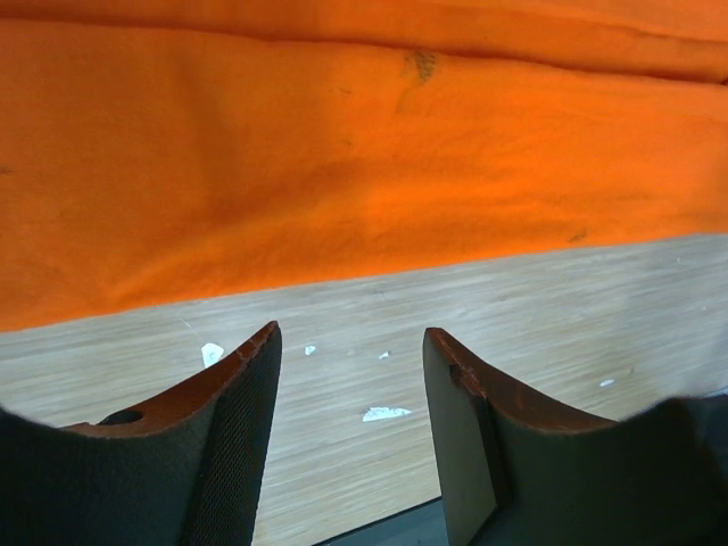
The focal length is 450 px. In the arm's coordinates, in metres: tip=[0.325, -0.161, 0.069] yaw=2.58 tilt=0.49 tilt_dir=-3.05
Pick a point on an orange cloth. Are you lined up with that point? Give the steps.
Orange cloth: at (213, 148)
Spot straight below the gripper: (309, 259)
Offset right in the picture ≈ -0.031 m
Offset up in the picture ≈ 0.050 m
Picture right, in the arm's axes = (cos(yaw), sin(yaw)) = (cos(2.58), sin(2.58)) = (-0.846, 0.533)
Picture up, in the arm's axes = (-sin(yaw), cos(yaw)) = (-0.533, -0.846)
Move = offset right × picture right + offset up × picture up = -0.031 × (-0.846, 0.533) + 0.050 × (-0.533, -0.846) = (0.000, -0.059) m
Goal = tip + move = (0.325, -0.161) + (0.000, -0.059) = (0.325, -0.220) m
Length of the move = √(0.000² + (-0.059)²) = 0.059 m
Lined up (within 0.02 m)? 0.059 ≥ 0.02, so no
